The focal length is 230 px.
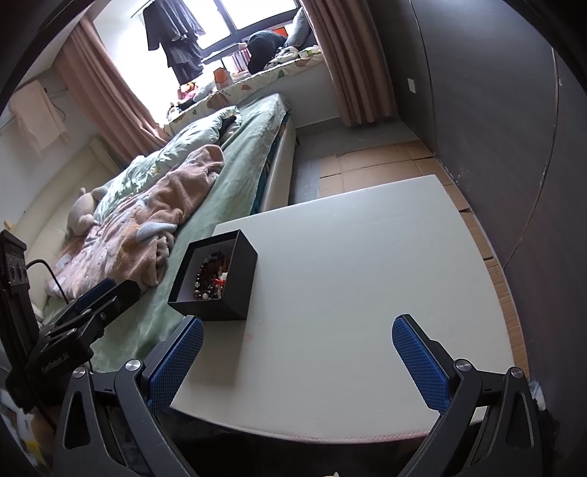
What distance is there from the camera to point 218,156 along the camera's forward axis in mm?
686

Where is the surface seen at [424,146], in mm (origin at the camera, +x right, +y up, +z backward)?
(760, 631, -1085)

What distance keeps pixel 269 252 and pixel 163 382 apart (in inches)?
11.44

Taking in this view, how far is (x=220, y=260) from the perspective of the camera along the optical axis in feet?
1.088

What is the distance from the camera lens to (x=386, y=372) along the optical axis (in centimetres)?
18.7

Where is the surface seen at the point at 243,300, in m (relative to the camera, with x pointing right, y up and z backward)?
(-0.071, -0.064, -0.292)

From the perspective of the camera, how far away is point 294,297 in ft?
0.936

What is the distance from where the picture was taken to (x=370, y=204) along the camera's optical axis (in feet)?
1.098

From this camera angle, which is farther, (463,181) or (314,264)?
(463,181)

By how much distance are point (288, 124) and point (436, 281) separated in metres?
1.435

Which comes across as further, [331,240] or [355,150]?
[355,150]

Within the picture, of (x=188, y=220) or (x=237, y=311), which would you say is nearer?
(x=237, y=311)

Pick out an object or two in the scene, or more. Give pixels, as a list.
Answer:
- beads (212, 275)

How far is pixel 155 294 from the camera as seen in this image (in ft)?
1.291

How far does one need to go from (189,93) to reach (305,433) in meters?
2.866

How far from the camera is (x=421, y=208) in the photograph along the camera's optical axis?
11.39 inches

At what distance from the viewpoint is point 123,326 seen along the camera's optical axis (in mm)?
379

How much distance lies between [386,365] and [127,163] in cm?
256.9
